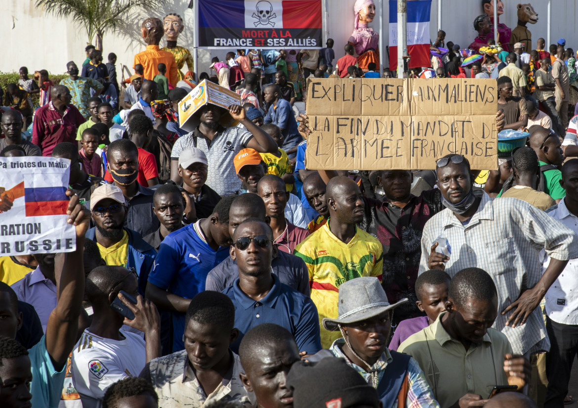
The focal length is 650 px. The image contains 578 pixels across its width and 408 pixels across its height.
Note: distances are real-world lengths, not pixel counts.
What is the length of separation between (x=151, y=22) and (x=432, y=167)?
10432 millimetres

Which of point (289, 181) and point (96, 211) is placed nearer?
point (96, 211)

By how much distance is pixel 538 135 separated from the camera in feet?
23.2

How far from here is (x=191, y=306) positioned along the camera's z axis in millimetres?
3170

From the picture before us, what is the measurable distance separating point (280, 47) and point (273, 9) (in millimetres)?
1688

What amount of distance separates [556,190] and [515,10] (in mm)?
19330

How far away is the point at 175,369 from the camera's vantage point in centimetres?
304

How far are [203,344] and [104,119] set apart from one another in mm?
6256

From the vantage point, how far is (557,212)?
5.02 m

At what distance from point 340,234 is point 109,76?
11956mm

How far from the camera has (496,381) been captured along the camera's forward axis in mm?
3275

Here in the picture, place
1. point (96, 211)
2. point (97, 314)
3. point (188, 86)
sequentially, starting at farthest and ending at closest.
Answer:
point (188, 86) → point (96, 211) → point (97, 314)

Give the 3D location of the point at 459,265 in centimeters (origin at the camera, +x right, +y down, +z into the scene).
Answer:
(110, 40, 421)

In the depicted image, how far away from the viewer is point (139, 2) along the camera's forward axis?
1977cm

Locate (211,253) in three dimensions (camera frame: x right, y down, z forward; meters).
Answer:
(-0.50, 0.32, 4.23)

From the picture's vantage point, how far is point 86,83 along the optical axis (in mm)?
11164

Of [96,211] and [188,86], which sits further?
[188,86]

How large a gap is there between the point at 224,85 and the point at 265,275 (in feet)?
38.6

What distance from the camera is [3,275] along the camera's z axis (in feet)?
13.9

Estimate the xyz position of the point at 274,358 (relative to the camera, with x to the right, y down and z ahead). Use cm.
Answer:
(-6, 66, 280)

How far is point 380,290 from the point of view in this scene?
313cm

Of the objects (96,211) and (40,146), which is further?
(40,146)

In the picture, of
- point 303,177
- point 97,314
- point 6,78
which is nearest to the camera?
point 97,314
